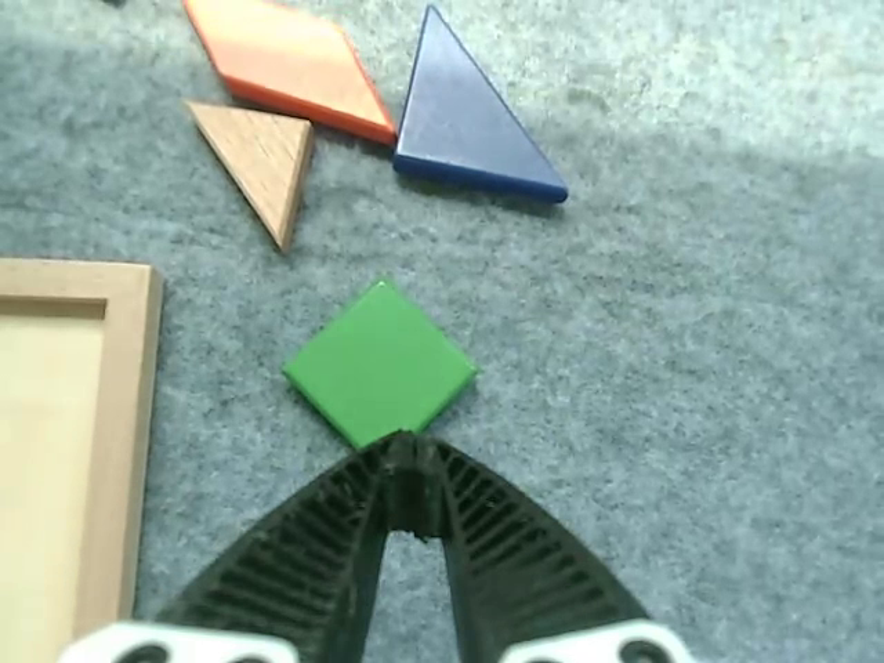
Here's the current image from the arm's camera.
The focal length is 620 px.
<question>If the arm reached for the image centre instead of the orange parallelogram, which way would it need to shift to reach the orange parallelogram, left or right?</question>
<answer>left</answer>
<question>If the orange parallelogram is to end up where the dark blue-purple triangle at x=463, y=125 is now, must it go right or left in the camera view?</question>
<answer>right</answer>
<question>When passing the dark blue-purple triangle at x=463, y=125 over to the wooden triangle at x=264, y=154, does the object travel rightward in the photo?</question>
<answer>no</answer>
